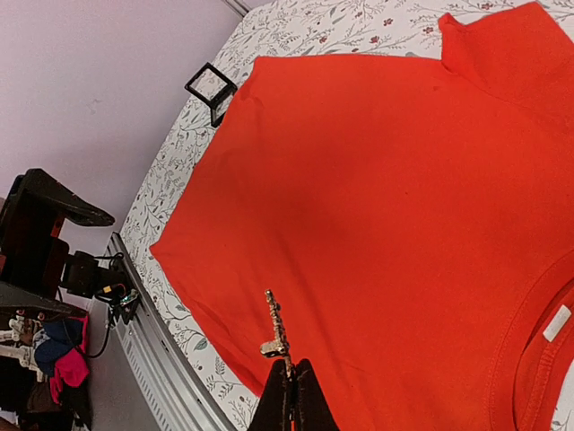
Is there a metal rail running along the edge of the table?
Yes, a silvery metal rail runs along the table's edge.
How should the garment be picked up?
Pinch a loose edge and lift gently.
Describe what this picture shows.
A red-orange garment lies spread out on a white surface with a leafy floral pattern, with dark gripper fingers at the bottom and other black robotic equipment on the left.
Which is nearer in depth, the point located at (212, 89) or point (407, 141)?
Between the point located at (212, 89) and point (407, 141), the one more in the foreground is point (407, 141).
